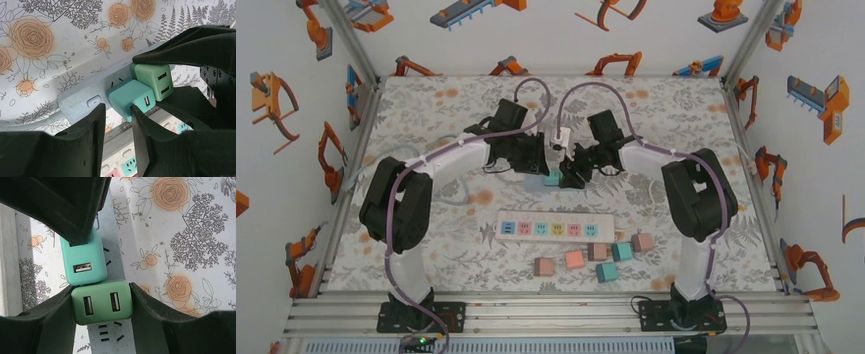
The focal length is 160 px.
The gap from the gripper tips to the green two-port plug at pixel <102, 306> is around 0.045 m.
